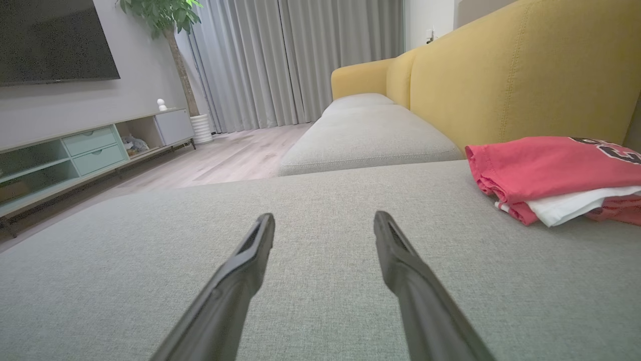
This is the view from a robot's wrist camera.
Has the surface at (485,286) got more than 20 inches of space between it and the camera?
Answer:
No
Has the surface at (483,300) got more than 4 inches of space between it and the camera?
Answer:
Yes
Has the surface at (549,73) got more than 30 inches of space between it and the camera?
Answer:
No
